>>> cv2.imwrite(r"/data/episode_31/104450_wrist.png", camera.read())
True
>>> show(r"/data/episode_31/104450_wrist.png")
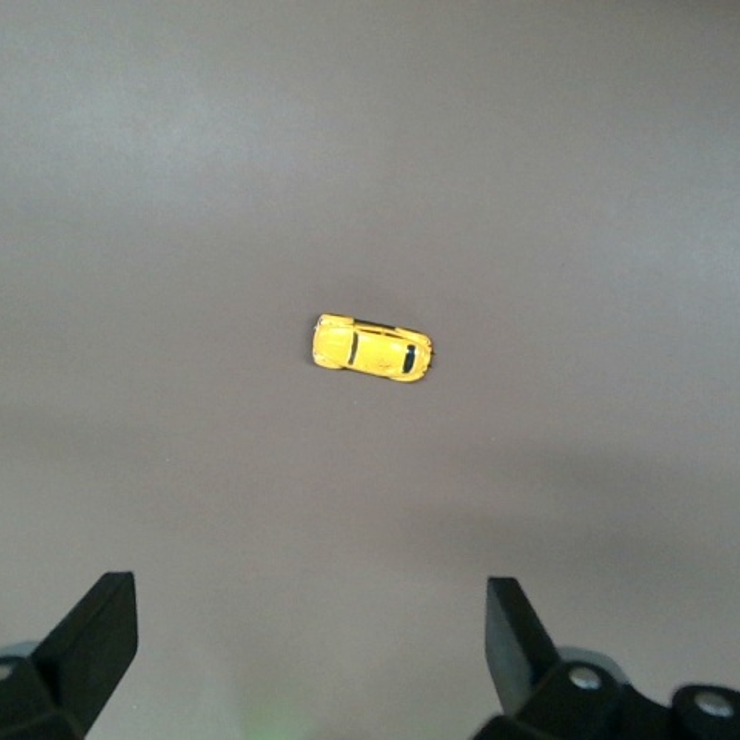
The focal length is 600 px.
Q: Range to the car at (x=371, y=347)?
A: 51.0 centimeters
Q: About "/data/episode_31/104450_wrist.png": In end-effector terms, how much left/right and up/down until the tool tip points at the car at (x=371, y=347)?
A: right: 2.9 centimeters and up: 4.0 centimeters
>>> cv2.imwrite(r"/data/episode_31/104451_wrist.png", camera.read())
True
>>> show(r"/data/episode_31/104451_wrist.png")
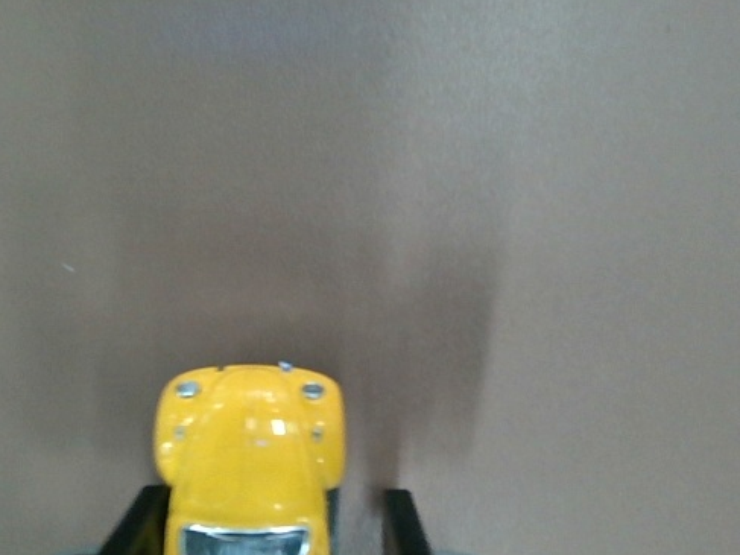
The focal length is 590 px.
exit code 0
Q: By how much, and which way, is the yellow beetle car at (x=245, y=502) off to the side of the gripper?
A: left: 0.5 centimeters
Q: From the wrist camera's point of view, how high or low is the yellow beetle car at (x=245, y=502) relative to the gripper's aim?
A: up: 2.3 centimeters
